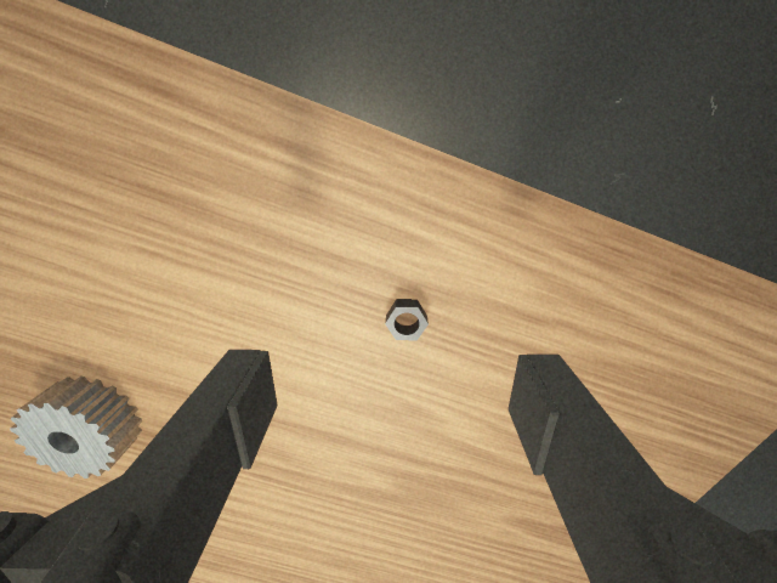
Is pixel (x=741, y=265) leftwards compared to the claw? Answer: No.
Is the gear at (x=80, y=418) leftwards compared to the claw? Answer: Yes.
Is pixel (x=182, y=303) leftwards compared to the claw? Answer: Yes.
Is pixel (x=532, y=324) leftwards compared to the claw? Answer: No.
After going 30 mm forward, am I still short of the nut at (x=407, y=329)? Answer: Yes.
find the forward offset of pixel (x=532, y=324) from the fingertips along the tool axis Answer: 2.3 in in the pointing direction.
